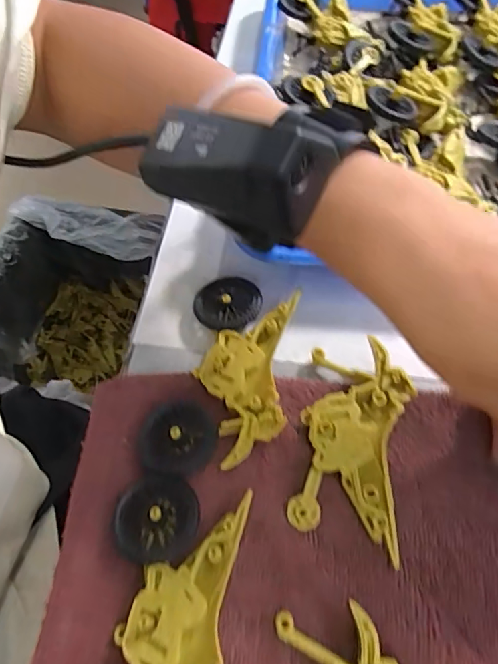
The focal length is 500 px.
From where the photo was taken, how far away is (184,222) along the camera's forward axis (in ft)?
1.04

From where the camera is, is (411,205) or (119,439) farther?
(119,439)

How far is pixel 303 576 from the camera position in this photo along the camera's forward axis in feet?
0.70

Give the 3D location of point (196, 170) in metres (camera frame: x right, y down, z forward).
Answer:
(-0.018, -0.054, 0.169)

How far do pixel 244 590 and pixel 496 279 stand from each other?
0.16 m

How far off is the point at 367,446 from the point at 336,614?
0.236 ft

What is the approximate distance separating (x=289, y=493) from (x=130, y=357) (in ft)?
0.38

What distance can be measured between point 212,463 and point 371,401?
0.274 feet

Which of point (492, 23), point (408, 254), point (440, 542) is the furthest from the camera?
point (492, 23)

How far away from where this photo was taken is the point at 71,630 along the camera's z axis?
20.3cm

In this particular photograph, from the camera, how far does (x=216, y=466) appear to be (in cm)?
24.1

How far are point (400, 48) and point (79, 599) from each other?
41.4 cm

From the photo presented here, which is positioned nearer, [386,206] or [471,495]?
[386,206]

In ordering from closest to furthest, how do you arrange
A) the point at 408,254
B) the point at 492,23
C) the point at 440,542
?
1. the point at 408,254
2. the point at 440,542
3. the point at 492,23

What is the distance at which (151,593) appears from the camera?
0.674ft

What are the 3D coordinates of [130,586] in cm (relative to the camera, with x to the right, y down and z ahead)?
(-5.0, 10.7, 20.9)

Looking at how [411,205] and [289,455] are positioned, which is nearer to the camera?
[411,205]

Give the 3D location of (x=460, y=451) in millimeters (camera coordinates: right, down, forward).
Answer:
(102, 58, 246)

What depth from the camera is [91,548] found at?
219 millimetres

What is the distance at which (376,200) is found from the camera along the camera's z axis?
19.0cm

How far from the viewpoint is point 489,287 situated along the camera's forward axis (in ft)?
0.58

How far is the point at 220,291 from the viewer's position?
0.948 feet

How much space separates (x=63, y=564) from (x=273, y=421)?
11.1cm
